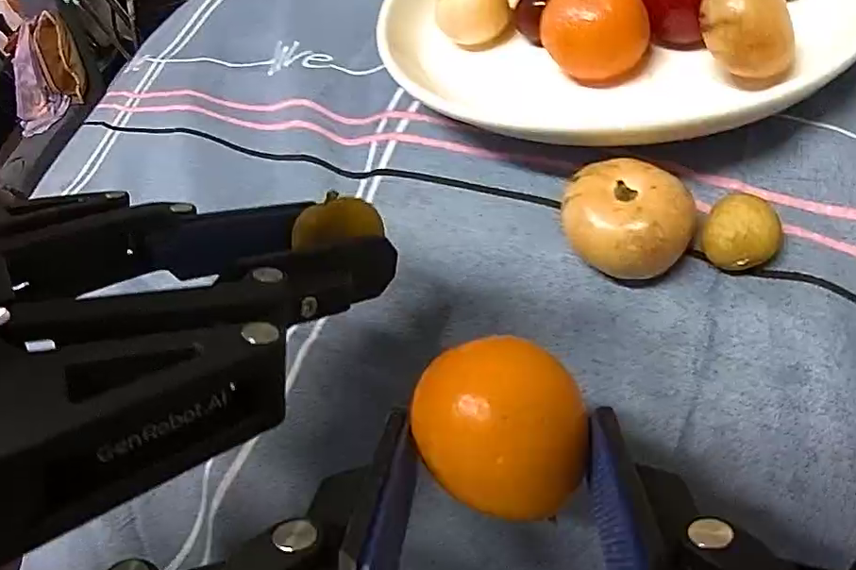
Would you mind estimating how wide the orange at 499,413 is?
3.4 cm.
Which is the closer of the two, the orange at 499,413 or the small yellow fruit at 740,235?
The orange.
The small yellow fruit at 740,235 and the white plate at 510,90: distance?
13.1 cm.
